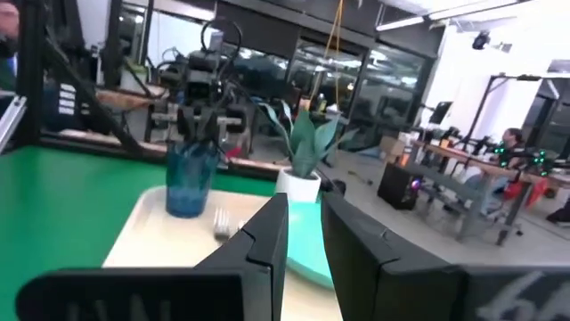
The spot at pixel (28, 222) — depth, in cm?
Around 39.5 cm.

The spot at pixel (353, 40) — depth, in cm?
Around 485.7 cm.

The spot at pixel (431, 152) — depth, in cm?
Around 368.8 cm.

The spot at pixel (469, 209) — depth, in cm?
Around 303.5 cm.

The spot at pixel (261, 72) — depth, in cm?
Around 459.6 cm.

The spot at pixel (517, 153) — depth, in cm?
Around 292.4 cm.

